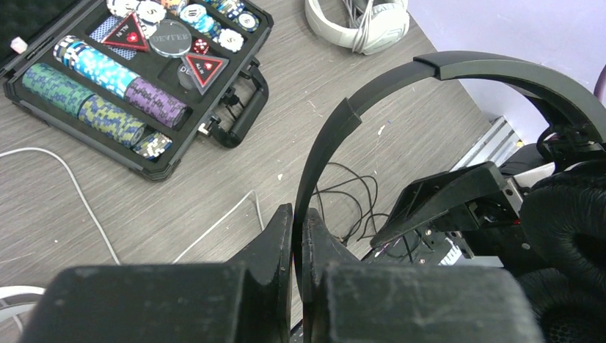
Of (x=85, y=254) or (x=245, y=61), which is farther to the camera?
(x=245, y=61)

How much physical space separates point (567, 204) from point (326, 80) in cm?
45.8

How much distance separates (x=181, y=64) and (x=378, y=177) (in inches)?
14.93

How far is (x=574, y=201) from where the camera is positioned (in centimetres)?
20.6

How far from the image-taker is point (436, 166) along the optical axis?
25.50 inches

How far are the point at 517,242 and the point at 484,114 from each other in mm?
626

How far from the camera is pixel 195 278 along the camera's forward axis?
3.3 centimetres

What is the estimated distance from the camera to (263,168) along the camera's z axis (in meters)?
0.51

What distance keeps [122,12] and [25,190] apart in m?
0.27

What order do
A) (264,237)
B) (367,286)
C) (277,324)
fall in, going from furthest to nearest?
(264,237) > (277,324) > (367,286)

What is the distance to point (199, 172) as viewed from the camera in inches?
18.55

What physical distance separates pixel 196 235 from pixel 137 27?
300 millimetres

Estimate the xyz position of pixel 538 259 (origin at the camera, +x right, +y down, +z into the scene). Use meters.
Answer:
(0.189, 0.070, 0.252)

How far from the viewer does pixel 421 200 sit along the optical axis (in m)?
0.30

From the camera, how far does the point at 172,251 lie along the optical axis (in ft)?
1.41

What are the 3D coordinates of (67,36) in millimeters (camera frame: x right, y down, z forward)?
(-294, -169, 391)

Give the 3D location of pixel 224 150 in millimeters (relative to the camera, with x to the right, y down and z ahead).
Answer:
(-122, -33, 494)

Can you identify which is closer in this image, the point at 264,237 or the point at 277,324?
the point at 277,324

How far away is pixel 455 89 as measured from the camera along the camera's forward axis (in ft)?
2.42

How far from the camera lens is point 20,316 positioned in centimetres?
35.4

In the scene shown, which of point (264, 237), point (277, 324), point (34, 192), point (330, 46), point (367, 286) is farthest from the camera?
point (330, 46)

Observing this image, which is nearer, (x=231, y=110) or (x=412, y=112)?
(x=231, y=110)

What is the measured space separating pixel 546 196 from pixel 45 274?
0.51 metres
